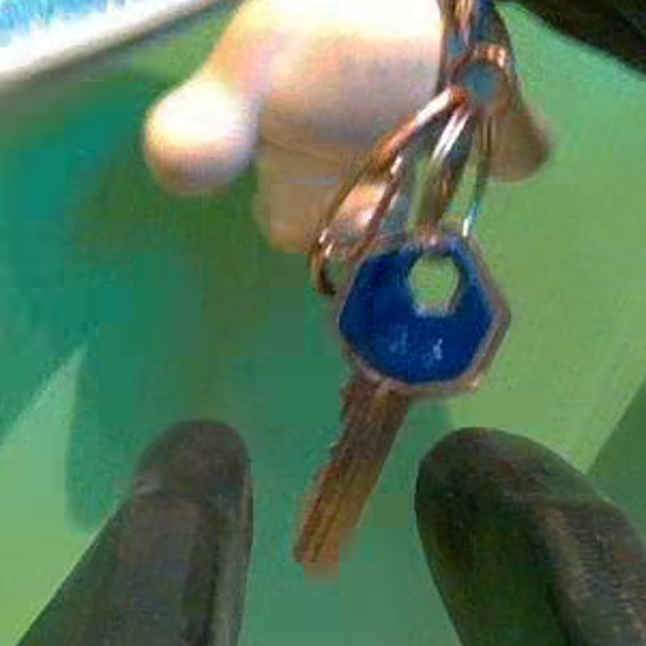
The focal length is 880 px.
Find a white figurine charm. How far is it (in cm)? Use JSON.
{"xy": [329, 56], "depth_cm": 8.6}
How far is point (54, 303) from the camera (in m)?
0.127
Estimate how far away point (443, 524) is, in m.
0.095
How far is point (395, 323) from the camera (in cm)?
8.9
